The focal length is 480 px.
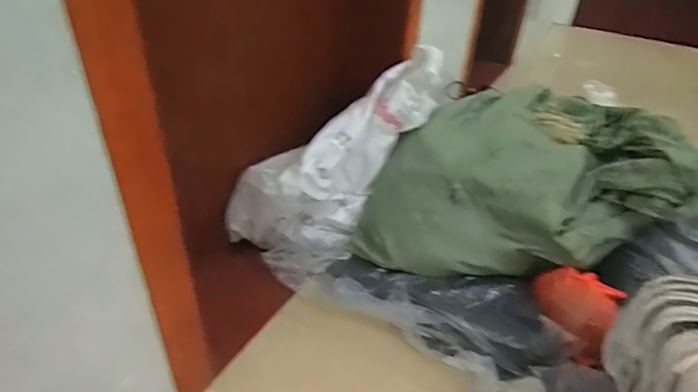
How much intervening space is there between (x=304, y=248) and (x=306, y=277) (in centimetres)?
7.4

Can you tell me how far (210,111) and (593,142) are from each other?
3.162ft

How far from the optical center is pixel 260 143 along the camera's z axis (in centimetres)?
114.0

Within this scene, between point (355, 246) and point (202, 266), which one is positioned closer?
point (355, 246)

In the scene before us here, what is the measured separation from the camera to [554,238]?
40.09 inches

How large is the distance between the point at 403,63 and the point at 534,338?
2.329 ft

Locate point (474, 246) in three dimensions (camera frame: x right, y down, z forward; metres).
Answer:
(0.281, 0.114, 1.070)

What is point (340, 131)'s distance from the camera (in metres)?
1.140

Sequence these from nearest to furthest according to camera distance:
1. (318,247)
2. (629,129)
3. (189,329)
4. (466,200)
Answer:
1. (189,329)
2. (466,200)
3. (318,247)
4. (629,129)

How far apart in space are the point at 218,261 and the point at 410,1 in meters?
0.843

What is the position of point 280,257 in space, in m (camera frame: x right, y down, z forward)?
(-0.176, 0.156, 1.214)

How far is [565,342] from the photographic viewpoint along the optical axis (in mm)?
924

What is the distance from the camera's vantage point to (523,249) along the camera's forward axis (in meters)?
1.046

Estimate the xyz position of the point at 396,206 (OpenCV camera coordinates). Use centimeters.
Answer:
(11.5, 2.6, 115.5)

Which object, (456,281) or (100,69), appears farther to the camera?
(456,281)

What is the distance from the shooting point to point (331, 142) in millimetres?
1122

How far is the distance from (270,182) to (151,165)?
1.575ft

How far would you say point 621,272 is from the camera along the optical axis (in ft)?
3.630

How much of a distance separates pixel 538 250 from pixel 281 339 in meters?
0.589

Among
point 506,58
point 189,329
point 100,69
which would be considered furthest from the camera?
point 506,58

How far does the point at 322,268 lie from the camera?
3.950ft

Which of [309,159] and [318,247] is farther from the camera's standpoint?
[318,247]

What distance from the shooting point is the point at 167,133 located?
903 mm
